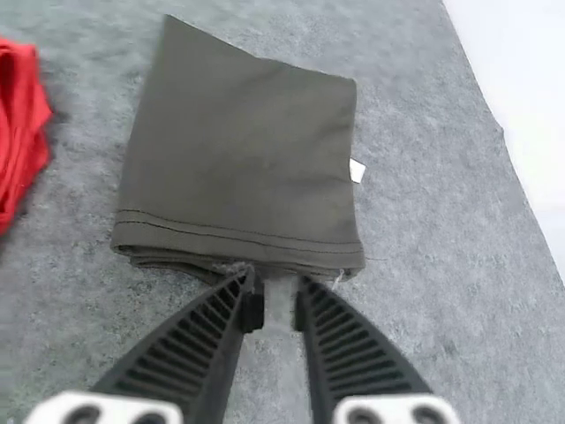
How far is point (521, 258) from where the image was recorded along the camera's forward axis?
0.400 m

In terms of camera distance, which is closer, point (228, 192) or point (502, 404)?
point (228, 192)

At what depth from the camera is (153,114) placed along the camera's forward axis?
0.236 metres

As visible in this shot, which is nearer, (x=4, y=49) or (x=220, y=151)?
(x=4, y=49)

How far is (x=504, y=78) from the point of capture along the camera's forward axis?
1.467 feet

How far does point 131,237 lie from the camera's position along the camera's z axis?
0.637ft

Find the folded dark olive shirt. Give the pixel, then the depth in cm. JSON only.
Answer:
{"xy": [246, 159], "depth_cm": 25.5}

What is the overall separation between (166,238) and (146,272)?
0.116 ft

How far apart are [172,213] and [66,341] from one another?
0.262 feet

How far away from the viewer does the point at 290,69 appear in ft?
0.979

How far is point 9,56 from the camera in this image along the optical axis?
19.3 cm

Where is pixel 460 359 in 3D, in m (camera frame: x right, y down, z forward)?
(0.134, 0.117, 0.317)

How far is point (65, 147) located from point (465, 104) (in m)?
0.398

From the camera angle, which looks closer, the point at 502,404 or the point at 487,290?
the point at 502,404

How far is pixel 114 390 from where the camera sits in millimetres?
77

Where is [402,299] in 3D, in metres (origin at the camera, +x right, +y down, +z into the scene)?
(0.086, 0.068, 0.309)

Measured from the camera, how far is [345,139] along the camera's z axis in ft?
0.960

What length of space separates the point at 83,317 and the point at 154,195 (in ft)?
0.232
